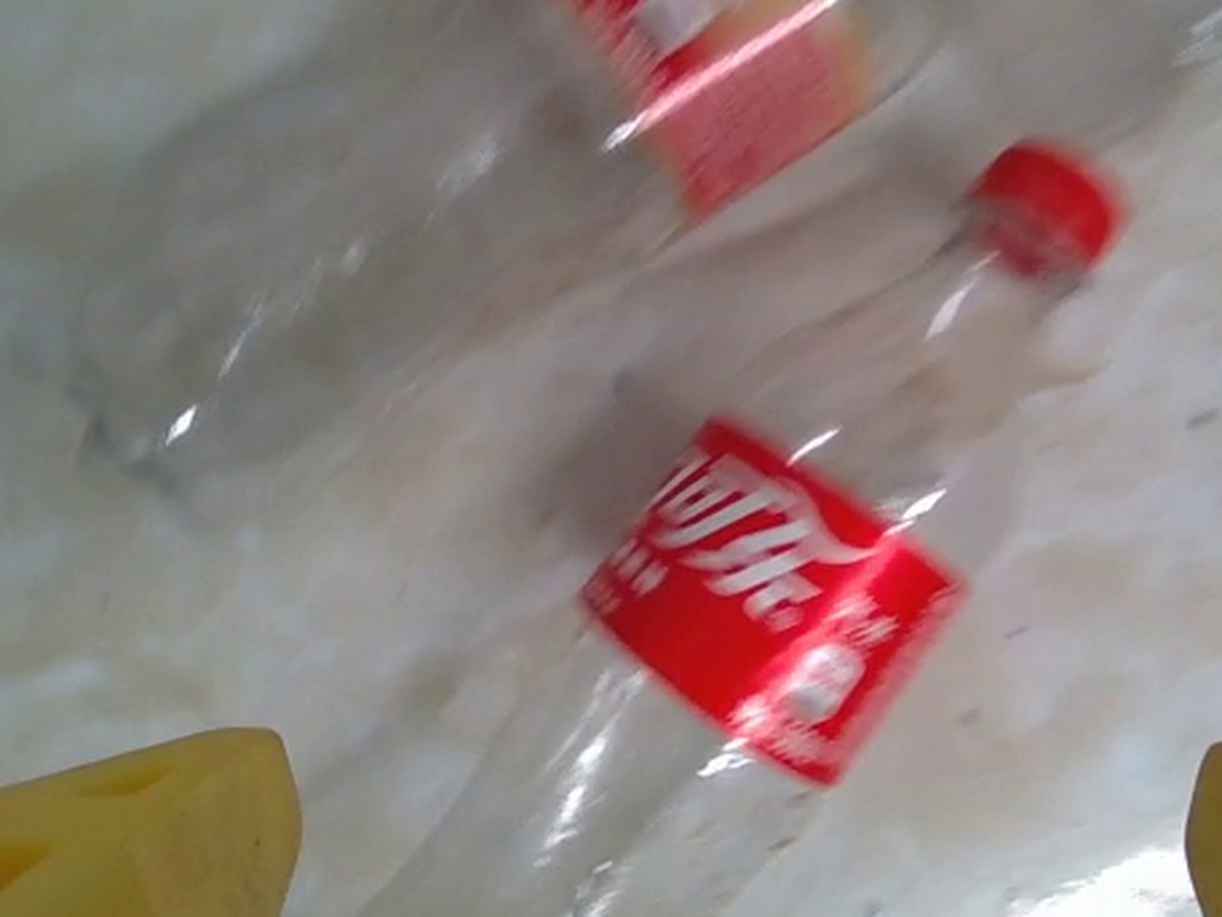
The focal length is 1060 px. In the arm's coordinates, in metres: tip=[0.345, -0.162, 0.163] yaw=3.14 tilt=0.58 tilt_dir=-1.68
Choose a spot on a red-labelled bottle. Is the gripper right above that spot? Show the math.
Red-labelled bottle: pixel (782, 600)
Where the gripper would land: (709, 664)
Gap right in the image ≈ 0.012 m
Gap up in the image ≈ 0.011 m
Image right, in the arm's axes = (cos(yaw), sin(yaw)) = (cos(3.14), sin(3.14)) = (-1.000, 0.002)
Image up, in the arm's axes = (-sin(yaw), cos(yaw)) = (-0.002, -1.000)
Move = gap right * image right + gap up * image up = 0.012 * (-1.000, 0.002) + 0.011 * (-0.002, -1.000) = (-0.012, -0.011) m
Target = tip + move = (0.345, -0.162) + (-0.012, -0.011) = (0.333, -0.173) m
Distance to move = sqrt((-0.012)^2 + (-0.011)^2) = 0.016 m
Lined up (within 0.02 m)? 0.016 < 0.02, so yes
